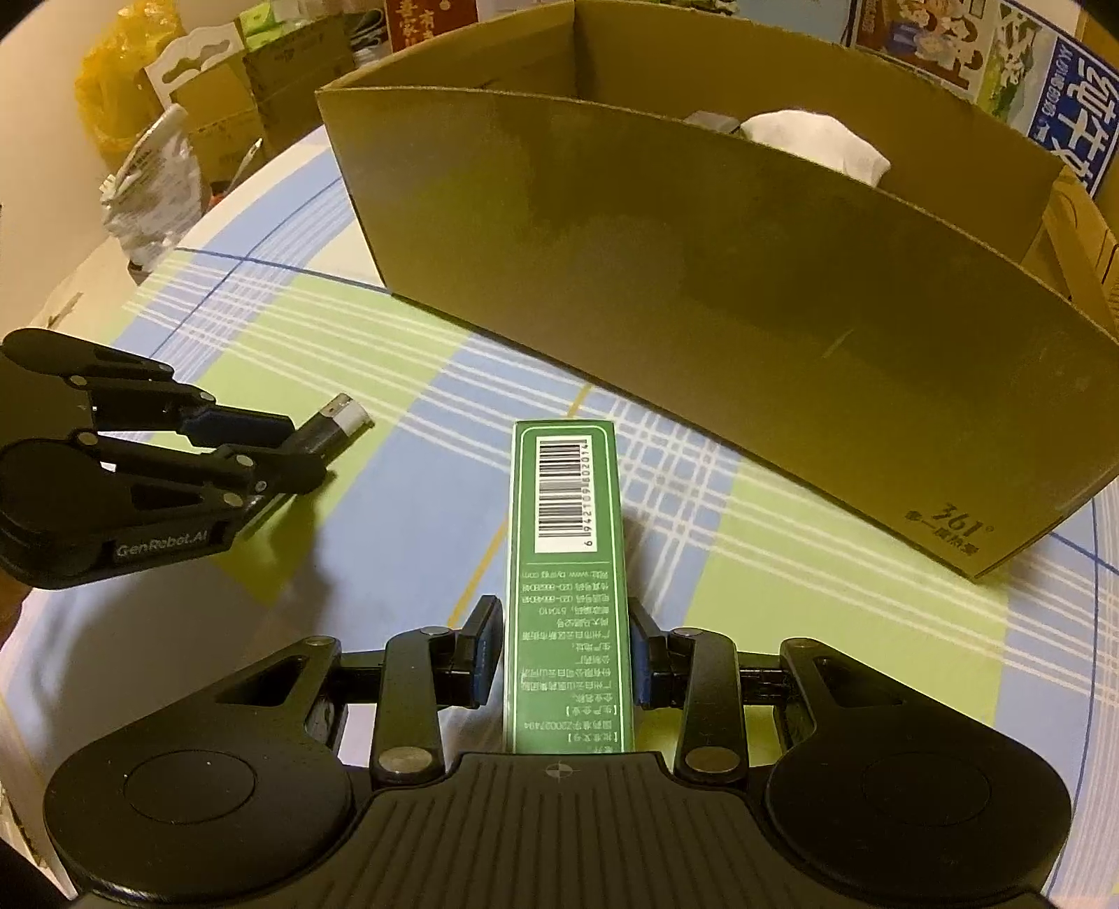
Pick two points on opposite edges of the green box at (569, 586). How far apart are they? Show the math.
Real span ≈ 2.6 cm
Opposite edges: (508, 586), (626, 586)
Span in the image = 626 - 508 = 118 px
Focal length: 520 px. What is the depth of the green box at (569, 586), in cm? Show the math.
Depth = focal length × real span / span in the image = 520 × 2.6 / 118 = 11.5 cm
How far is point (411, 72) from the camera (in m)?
0.196
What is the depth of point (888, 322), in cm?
11.8
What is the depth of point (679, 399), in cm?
20.6
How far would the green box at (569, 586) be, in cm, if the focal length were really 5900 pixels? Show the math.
Depth = focal length × real span / span in the image = 5900 × 2.6 / 118 = 130.0 cm
